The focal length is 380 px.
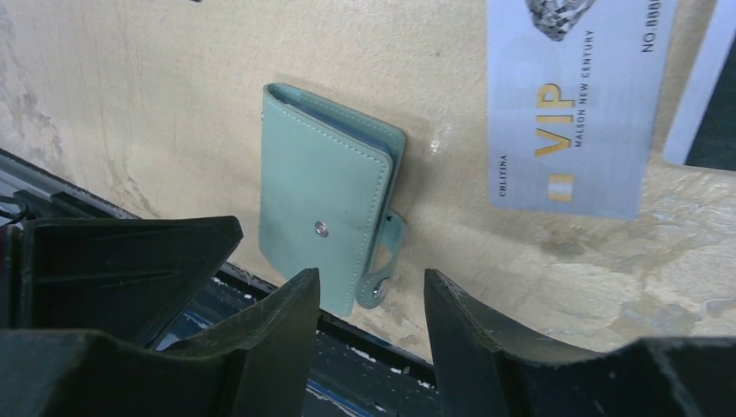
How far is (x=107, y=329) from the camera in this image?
0.15 m

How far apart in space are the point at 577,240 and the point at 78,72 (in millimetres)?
342

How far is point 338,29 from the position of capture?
16.1cm

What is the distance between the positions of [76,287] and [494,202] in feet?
0.57

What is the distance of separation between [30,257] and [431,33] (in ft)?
0.56

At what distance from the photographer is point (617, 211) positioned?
5.49 inches

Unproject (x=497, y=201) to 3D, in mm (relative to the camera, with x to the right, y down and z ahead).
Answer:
(52, -5, 160)

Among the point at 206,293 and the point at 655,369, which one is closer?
the point at 655,369

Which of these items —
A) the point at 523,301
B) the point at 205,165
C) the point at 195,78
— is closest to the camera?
the point at 523,301

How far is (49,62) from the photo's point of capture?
0.935 feet

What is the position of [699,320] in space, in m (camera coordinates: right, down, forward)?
(0.124, 0.041, 0.142)

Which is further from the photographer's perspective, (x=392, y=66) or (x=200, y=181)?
(x=200, y=181)

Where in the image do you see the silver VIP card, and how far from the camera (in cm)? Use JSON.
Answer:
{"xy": [573, 105], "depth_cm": 13.1}

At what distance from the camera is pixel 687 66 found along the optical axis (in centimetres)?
11.3

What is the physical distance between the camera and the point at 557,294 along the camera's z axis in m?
0.17

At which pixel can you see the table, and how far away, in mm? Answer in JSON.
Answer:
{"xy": [130, 88], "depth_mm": 251}

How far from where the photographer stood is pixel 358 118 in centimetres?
17.2

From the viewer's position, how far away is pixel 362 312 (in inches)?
9.30

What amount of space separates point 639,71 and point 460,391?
112mm
